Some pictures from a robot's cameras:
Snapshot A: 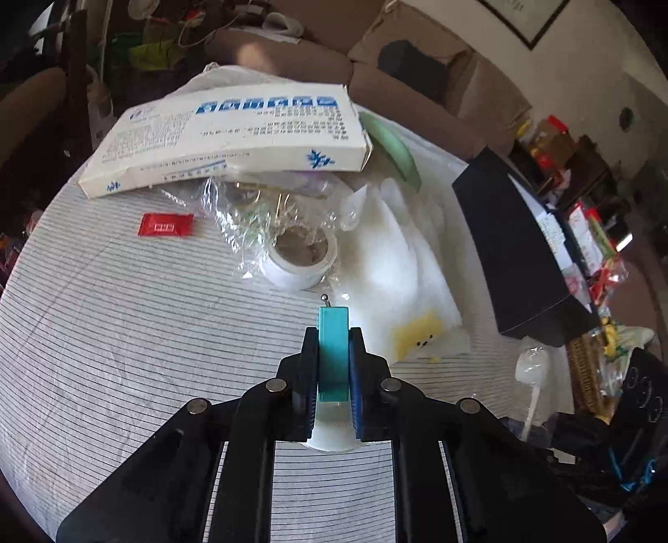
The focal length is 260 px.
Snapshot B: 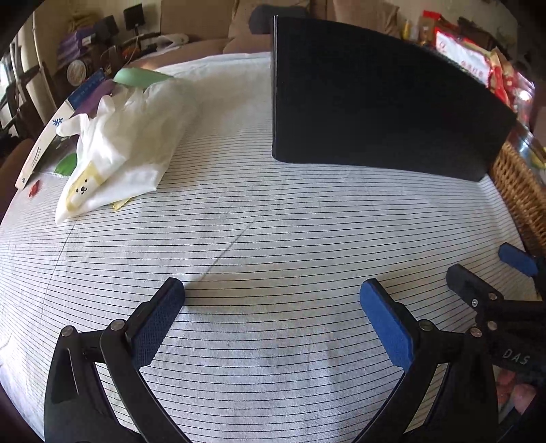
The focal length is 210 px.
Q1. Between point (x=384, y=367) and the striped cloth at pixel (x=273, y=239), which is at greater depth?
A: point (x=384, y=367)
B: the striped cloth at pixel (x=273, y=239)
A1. B

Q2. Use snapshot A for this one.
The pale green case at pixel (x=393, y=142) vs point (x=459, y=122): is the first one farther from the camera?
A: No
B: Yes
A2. A

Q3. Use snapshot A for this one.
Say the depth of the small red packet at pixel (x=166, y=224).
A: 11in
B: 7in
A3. B

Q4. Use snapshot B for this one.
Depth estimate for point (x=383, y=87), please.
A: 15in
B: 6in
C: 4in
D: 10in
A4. C

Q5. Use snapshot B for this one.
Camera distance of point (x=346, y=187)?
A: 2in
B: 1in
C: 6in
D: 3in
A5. C

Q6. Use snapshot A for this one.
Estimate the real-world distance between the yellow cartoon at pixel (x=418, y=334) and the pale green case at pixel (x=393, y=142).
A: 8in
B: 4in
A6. A

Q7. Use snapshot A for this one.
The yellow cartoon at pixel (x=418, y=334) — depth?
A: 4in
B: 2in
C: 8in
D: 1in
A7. C

